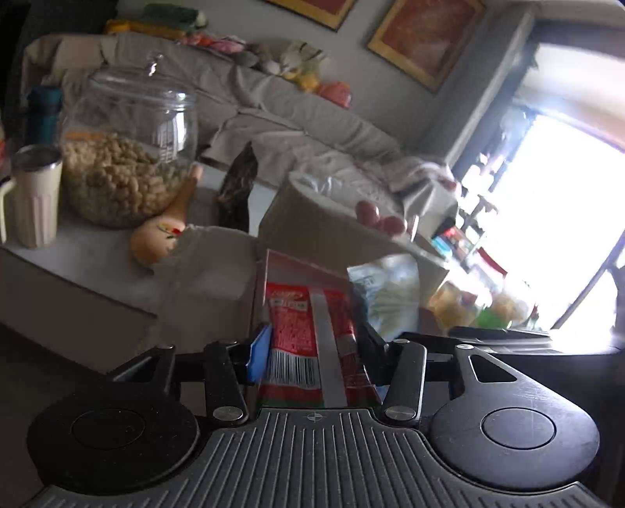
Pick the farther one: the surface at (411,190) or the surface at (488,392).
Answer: surface at (411,190)
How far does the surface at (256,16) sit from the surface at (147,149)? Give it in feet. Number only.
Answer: 6.1
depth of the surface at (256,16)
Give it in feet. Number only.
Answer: 4.9
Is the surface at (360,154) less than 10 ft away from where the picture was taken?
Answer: Yes.
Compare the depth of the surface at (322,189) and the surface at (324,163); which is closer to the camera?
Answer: surface at (322,189)
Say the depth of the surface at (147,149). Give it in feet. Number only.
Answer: 1.3
